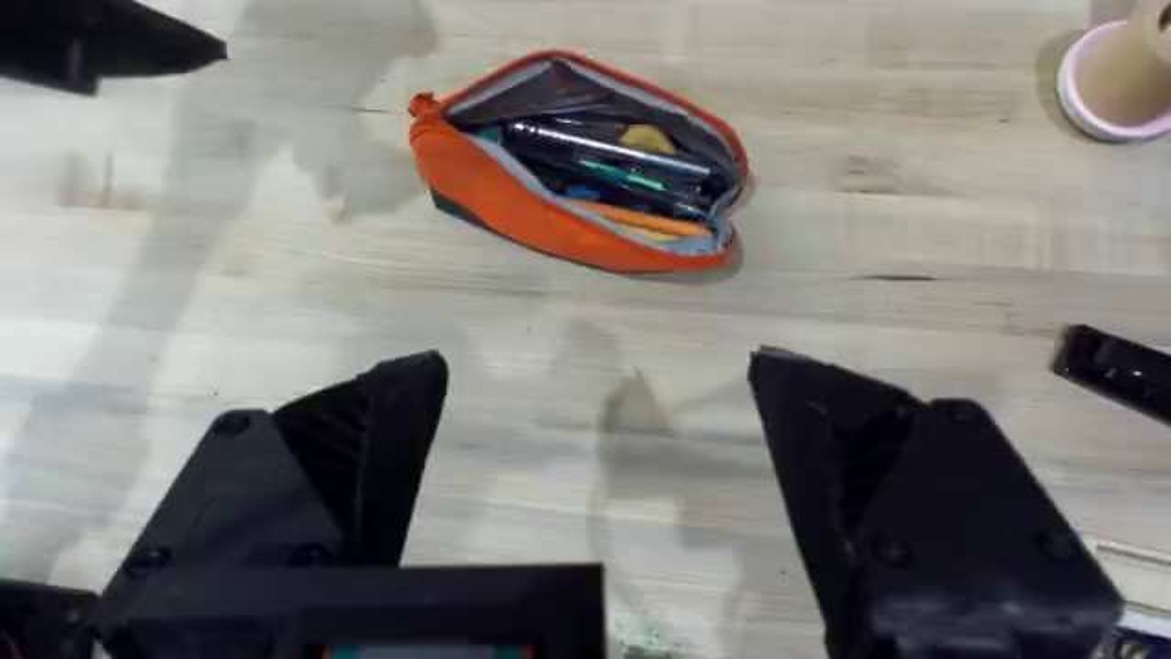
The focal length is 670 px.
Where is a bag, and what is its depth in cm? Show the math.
Location: (575, 167)
Edge pixels: (410, 103), (733, 210)
Size in the image = √((733 − 410)² + (210 − 103)²) = 340 px
True size ≈ 21.9 cm
Distance from the camera = focal length × true size ÷ size in the image = 670 × 21.9 ÷ 340 = 43.2 cm
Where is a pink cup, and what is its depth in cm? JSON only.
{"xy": [1120, 75], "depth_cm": 40.2}
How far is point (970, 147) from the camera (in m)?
0.456
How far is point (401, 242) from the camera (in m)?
0.498
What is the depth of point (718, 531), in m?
0.447
